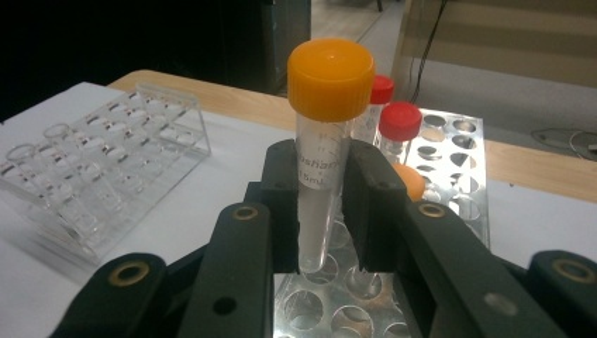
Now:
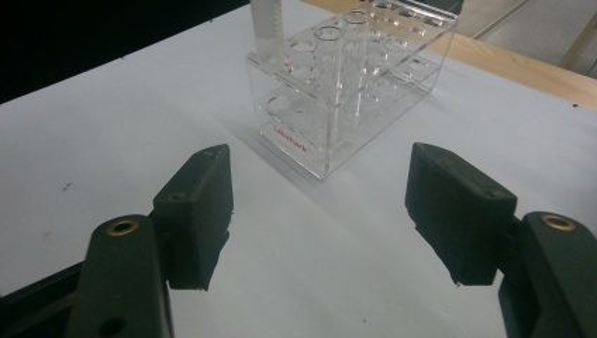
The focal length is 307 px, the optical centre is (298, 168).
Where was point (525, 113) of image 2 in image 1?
hidden
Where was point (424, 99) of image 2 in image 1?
[204, 160]
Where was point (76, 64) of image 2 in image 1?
out of view
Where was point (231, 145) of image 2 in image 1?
[3, 256]
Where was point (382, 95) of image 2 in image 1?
[148, 172]
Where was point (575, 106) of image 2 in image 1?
hidden
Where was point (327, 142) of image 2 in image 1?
[74, 235]
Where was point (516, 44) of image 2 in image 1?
hidden
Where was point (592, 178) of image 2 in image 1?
hidden
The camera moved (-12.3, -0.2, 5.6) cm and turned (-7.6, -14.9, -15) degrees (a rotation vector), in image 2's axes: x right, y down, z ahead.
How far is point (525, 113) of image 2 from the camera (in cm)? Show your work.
In image 1: hidden, so can't triangulate
Depth: about 27.6 cm
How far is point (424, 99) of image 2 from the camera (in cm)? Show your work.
In image 1: (204, 160)
Lens distortion: small
With the camera's turn undone = (204, 160) rotated by (7.6, 14.9, 15) degrees = (295, 107)
Parallax in x = 295 - 424 = -129 px
Pixels from centre = 295 - 298 = -3 px
Depth = (focal length * move right - pixels from centre * move ahead) / parallax = (307 * (-12.3) - (-3) * 5.6) / (-129) = (-3776.1 - (-16.8)) / (-129) = -3759.3 / (-129) = 29.1 cm
